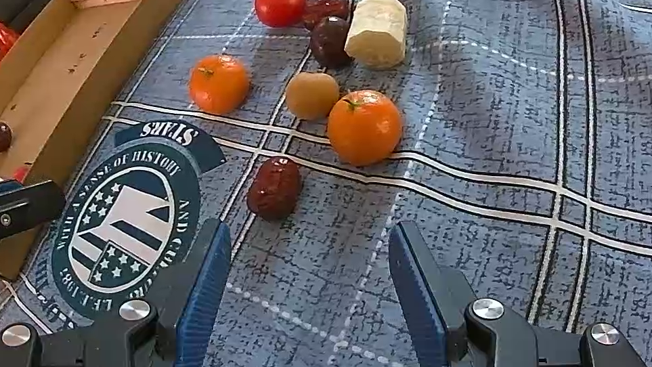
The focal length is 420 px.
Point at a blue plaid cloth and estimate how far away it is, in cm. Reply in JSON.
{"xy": [620, 40], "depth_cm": 16.5}
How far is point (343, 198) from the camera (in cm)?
19.1
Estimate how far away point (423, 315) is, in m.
0.08
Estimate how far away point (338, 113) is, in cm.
18.7
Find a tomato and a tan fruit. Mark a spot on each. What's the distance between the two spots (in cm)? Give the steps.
Tomato: pixel (278, 3), depth ≈ 26.8 cm
Tan fruit: pixel (312, 95), depth ≈ 21.2 cm
Offset in the image plane ≈ 6.8 cm
Depth offset = 26.8 - 21.2 = 5.6 cm
Total distance = √(offset in the image plane² + depth offset²) = √(6.8² + 5.6²) = 8.8 cm
